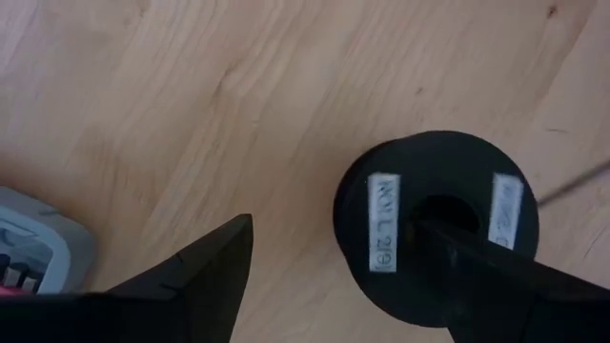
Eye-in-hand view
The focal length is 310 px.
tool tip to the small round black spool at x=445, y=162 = 4.3 centimeters
